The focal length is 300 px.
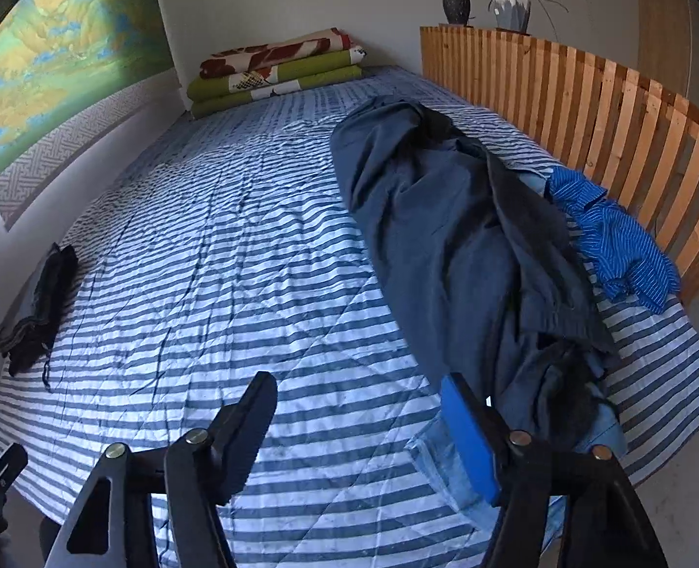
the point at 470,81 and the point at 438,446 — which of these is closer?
the point at 438,446

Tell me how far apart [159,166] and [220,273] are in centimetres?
69.7

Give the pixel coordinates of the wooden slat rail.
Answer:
[596,101]

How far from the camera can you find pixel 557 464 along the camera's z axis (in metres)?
0.057

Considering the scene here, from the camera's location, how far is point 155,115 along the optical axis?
3.771 feet

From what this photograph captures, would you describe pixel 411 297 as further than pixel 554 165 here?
No

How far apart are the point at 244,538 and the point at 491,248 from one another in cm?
31.7

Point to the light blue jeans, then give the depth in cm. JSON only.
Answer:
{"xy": [442, 460], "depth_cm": 18.2}

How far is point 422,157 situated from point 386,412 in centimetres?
26.9

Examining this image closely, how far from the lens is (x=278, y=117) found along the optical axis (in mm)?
878

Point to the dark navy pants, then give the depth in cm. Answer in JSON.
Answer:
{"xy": [434, 223], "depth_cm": 26.3}

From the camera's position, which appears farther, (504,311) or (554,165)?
(554,165)

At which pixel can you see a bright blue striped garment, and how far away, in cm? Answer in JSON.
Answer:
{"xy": [610, 238], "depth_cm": 26.5}

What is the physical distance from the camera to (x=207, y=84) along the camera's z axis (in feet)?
3.564

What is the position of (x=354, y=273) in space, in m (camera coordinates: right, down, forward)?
(0.006, -0.012, 0.340)

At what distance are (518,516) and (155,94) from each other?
1864 mm

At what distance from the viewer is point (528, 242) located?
0.716 ft

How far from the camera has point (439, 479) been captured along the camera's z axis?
177 mm

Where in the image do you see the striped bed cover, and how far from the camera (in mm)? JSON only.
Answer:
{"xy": [239, 262], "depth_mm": 387}

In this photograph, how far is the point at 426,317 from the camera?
0.238 metres

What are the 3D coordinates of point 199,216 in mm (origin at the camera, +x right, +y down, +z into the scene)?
(-275, -126, 495)

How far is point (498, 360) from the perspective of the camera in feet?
0.613
